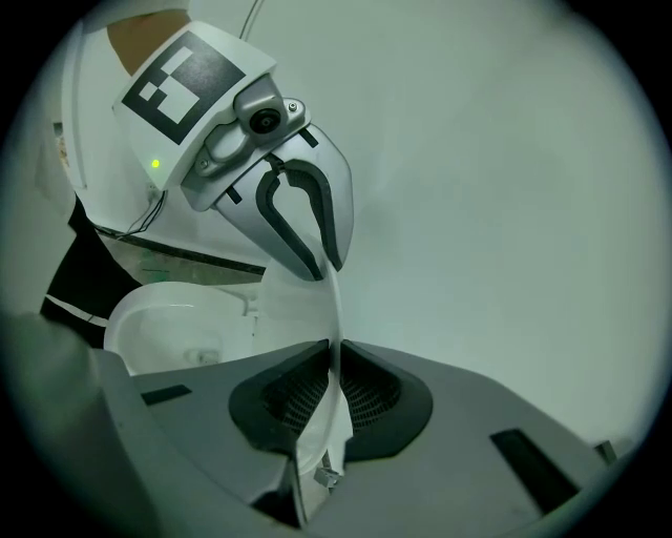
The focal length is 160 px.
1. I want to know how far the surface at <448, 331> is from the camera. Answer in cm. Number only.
34.8
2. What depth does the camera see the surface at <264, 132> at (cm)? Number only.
7.1
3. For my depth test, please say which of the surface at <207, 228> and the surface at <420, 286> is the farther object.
surface at <207, 228>
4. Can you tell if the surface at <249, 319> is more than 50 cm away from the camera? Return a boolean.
false
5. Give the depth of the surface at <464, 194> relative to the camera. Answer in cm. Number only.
37.4
